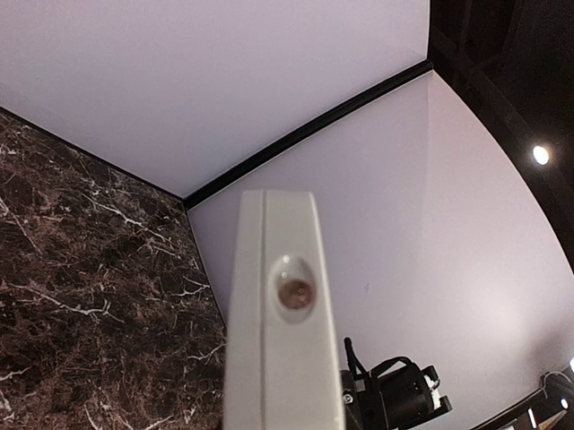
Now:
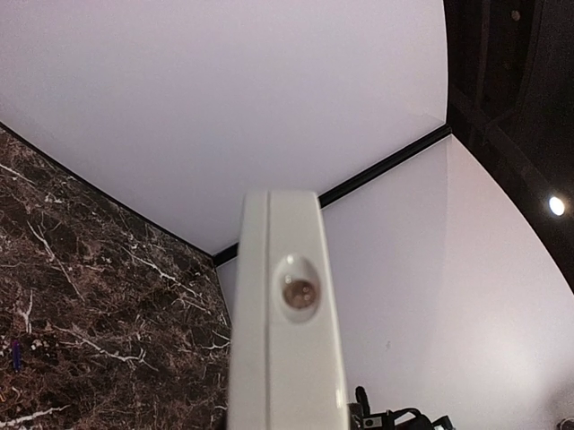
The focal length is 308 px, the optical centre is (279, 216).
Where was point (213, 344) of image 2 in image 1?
[184, 290]
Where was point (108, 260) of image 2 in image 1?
[67, 208]
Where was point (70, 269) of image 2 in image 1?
[25, 221]
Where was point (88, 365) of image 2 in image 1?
[48, 323]
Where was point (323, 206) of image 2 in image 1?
[296, 142]
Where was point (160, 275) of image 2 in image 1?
[125, 221]
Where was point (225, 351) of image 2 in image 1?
[197, 298]
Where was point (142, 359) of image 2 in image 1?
[106, 311]
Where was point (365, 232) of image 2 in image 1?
[341, 168]
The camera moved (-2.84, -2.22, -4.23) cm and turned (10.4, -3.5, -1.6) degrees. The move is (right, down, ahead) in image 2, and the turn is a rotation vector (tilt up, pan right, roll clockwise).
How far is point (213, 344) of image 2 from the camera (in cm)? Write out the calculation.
Match in image 1: (184, 290)
Lens distortion: too large to triangulate
Depth by eye ≈ 74.5 cm
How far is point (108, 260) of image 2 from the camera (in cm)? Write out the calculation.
Match in image 1: (67, 208)
Lens distortion: too large to triangulate
Depth by eye ≈ 55.6 cm
